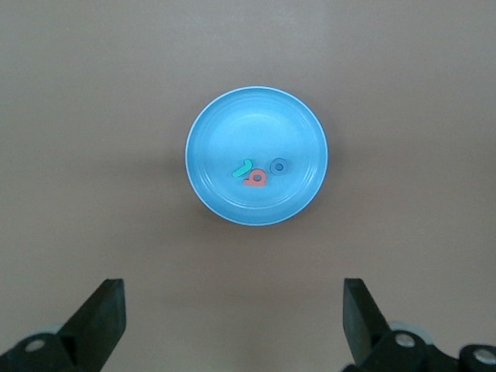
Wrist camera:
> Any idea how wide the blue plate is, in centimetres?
19.7
